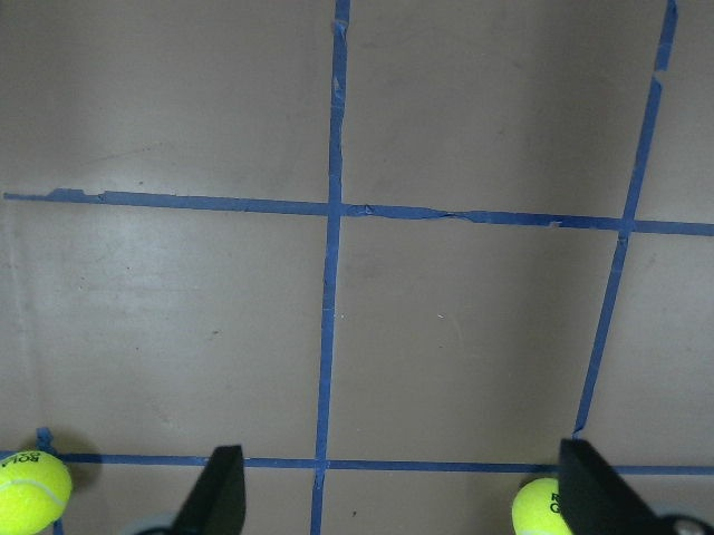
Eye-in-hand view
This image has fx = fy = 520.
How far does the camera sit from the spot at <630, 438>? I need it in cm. 48
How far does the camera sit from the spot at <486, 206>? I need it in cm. 41
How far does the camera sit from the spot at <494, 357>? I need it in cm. 45
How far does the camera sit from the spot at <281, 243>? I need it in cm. 41
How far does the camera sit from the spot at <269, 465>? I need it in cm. 47
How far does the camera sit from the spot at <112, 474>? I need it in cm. 47
